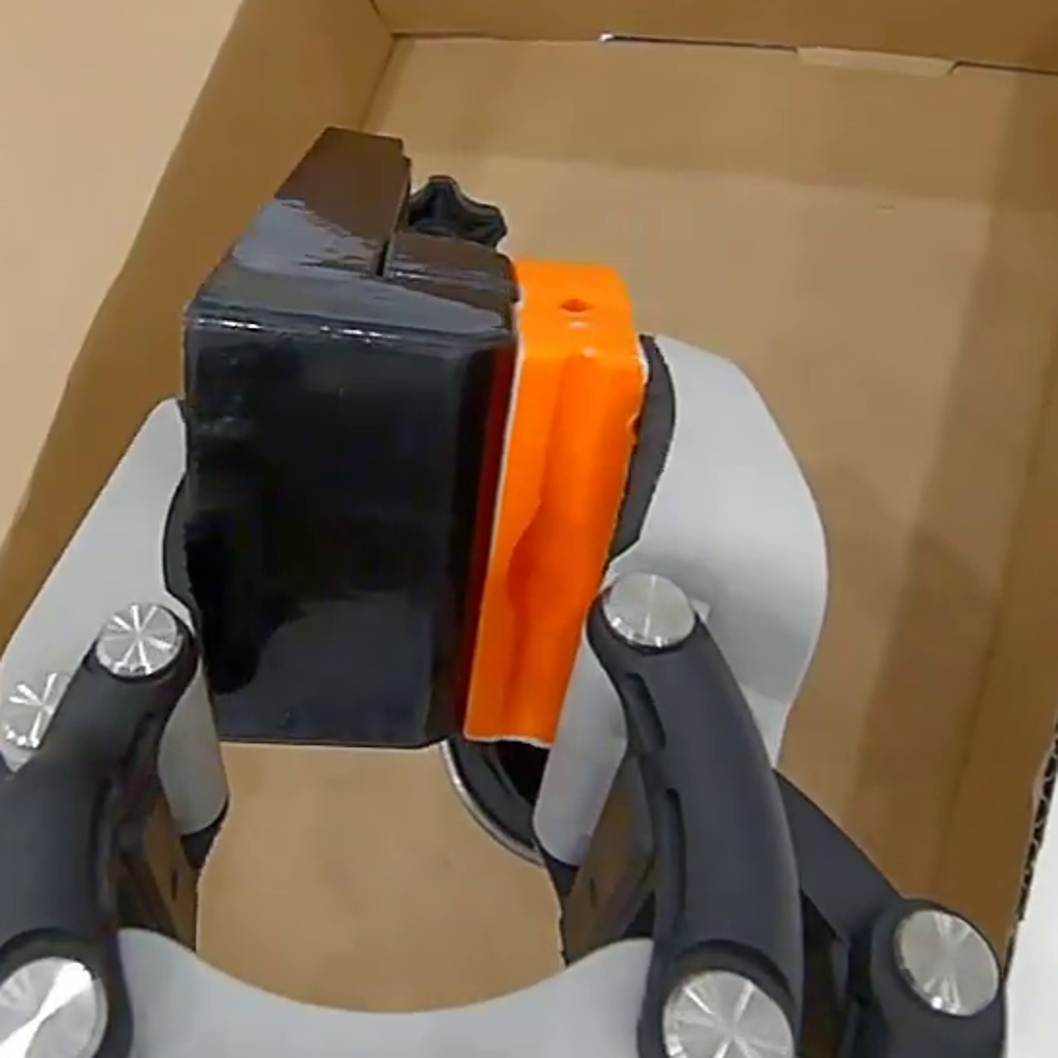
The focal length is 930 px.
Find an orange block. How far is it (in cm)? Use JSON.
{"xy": [583, 369], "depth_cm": 9.5}
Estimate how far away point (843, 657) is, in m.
0.20
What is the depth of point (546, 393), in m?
0.10
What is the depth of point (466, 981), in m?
0.21
